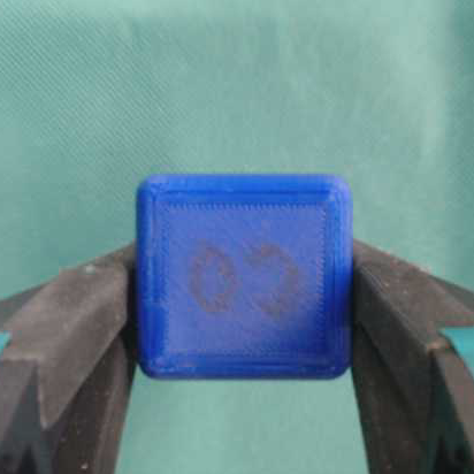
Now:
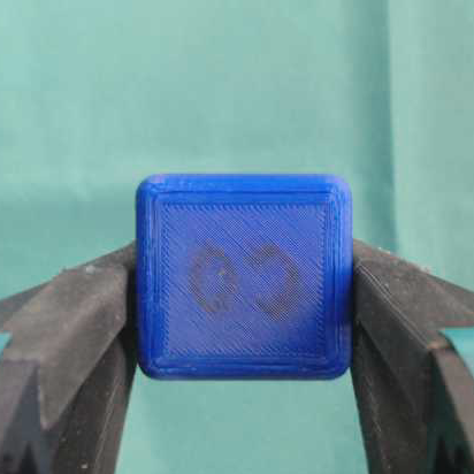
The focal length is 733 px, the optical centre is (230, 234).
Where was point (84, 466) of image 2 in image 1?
on the gripper
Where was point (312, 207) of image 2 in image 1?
moved
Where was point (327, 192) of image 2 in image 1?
moved
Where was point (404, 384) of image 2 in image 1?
on the gripper
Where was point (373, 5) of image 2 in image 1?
out of view
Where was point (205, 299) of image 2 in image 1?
moved
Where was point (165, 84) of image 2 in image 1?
out of view
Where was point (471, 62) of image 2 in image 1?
out of view
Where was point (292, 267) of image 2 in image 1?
moved
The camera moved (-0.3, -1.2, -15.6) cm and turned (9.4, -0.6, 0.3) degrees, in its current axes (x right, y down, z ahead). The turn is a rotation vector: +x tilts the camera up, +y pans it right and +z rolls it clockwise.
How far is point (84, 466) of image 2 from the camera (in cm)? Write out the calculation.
Match in image 1: it moves with the camera, so can't triangulate
Depth ≈ 12.4 cm
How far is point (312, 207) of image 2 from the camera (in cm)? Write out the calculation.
Match in image 1: it moved, so can't triangulate
Depth ≈ 13.9 cm
